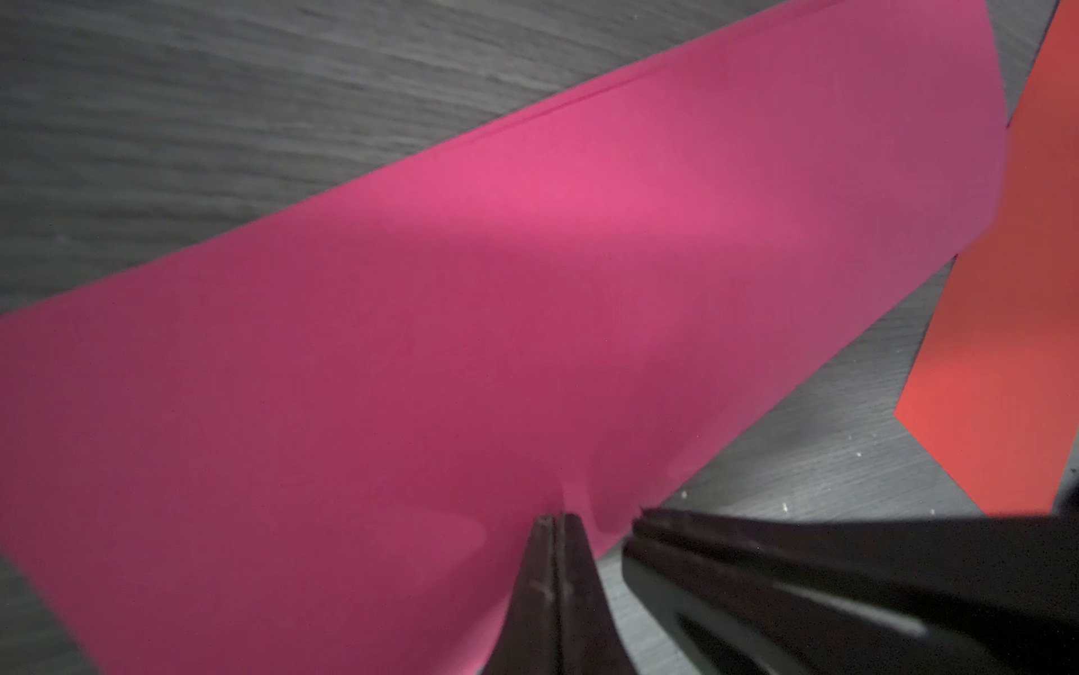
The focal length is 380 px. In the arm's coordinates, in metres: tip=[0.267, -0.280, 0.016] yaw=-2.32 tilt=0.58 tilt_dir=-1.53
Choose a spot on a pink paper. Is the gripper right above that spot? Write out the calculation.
Pink paper: at (301, 418)
Spot straight below the gripper: (547, 538)
Offset right in the picture ≈ -0.052 m
Offset up in the picture ≈ 0.037 m
Picture right, in the arm's axes = (cos(yaw), sin(yaw)) = (cos(-2.32), sin(-2.32)) = (-0.681, -0.732)
Picture up, in the arm's axes = (-sin(yaw), cos(yaw)) = (0.732, -0.681)
Move = offset right · picture right + offset up · picture up = -0.052 · (-0.681, -0.732) + 0.037 · (0.732, -0.681) = (0.062, 0.013) m
New position = tip + move = (0.267, -0.280) + (0.062, 0.013) = (0.329, -0.267) m
Length of the move = √(0.062² + 0.013²) = 0.063 m
Lined up (within 0.02 m)? 0.063 ≥ 0.02, so no
